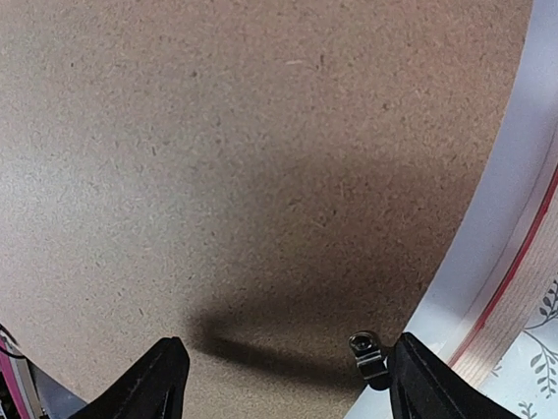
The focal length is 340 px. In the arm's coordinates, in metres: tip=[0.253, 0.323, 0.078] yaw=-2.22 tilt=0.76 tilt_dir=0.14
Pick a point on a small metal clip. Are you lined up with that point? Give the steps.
Small metal clip: pixel (364, 344)
Spot straight below the gripper: (285, 354)
Gap right in the picture: about 0.024 m
Gap up in the picture: about 0.005 m
Picture right, in the arm's axes = (cos(yaw), sin(yaw)) = (cos(-2.22), sin(-2.22)) = (-0.605, -0.797)
Picture up, in the arm's axes = (-sin(yaw), cos(yaw)) = (0.797, -0.605)
Move = gap right * picture right + gap up * picture up = 0.024 * (-0.605, -0.797) + 0.005 * (0.797, -0.605) = (-0.011, -0.022) m
Goal = tip + move = (0.253, 0.323) + (-0.011, -0.022) = (0.242, 0.301) m
Distance to move = sqrt((-0.011)^2 + (-0.022)^2) = 0.025 m
Lined up (within 0.02 m)? 0.025 >= 0.02, so no
